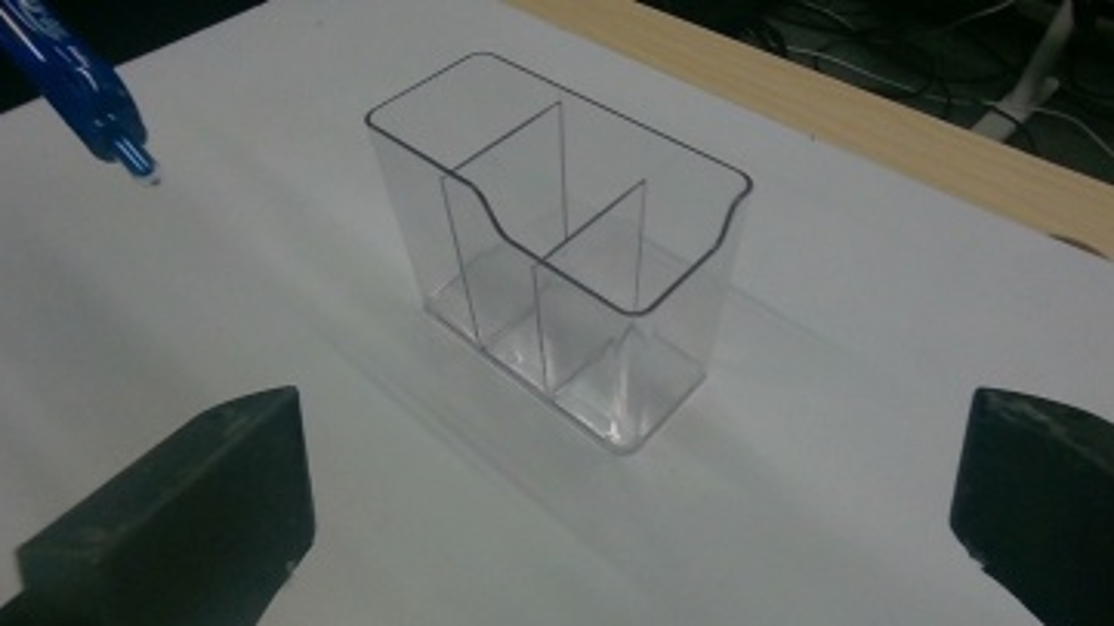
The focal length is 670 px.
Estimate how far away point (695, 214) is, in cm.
23.3
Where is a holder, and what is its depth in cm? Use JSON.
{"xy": [572, 291], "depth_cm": 20.8}
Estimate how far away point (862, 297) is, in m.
0.312
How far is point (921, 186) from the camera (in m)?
0.353
